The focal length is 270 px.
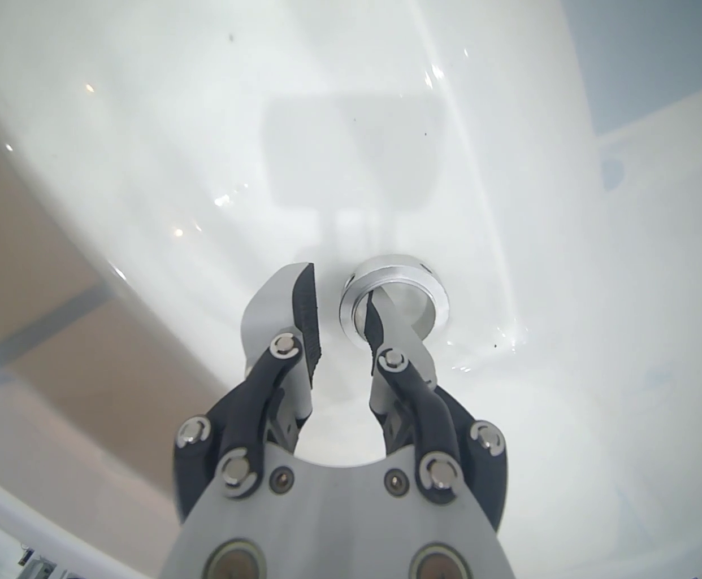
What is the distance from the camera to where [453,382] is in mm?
157

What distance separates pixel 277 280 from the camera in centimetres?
10.9

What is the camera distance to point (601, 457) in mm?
189

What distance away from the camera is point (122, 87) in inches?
3.85

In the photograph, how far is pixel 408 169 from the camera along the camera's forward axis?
0.109 meters

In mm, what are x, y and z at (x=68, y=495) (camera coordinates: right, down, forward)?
(-100, 74, 81)

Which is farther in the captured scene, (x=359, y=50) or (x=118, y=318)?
(x=118, y=318)

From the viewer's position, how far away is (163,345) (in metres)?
0.143

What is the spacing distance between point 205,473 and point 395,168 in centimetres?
11.8

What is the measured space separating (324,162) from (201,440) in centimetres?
10.4

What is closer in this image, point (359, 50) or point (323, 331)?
point (359, 50)

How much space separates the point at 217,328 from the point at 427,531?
0.441 feet

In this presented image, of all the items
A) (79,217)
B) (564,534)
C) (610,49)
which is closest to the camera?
(610,49)

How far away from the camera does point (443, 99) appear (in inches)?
3.88

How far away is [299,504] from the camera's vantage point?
53mm

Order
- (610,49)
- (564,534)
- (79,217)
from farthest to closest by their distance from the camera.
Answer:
(564,534) → (79,217) → (610,49)

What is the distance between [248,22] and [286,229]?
75 mm

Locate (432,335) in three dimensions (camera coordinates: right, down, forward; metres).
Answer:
(0.040, 0.023, 0.134)

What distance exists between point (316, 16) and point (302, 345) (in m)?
0.113

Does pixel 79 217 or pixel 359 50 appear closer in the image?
pixel 359 50

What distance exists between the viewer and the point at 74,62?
93 mm

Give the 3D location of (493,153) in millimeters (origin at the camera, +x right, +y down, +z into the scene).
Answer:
(56, -53, 106)

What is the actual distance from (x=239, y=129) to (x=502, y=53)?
0.100m
